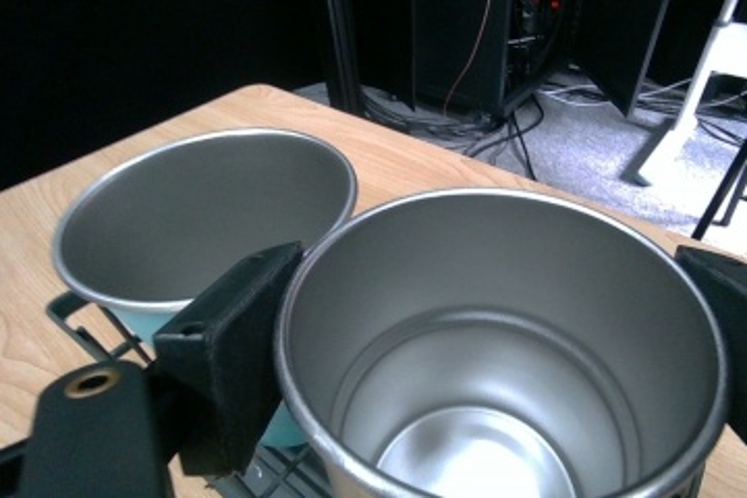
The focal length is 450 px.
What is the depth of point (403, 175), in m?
0.42
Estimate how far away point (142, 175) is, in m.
0.15
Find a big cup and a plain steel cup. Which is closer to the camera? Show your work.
Big cup: at (237, 191), depth ≈ 17.7 cm
Plain steel cup: at (503, 364), depth ≈ 12.3 cm
Comparison: 12.3 < 17.7
Answer: plain steel cup
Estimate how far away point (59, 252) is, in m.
0.12
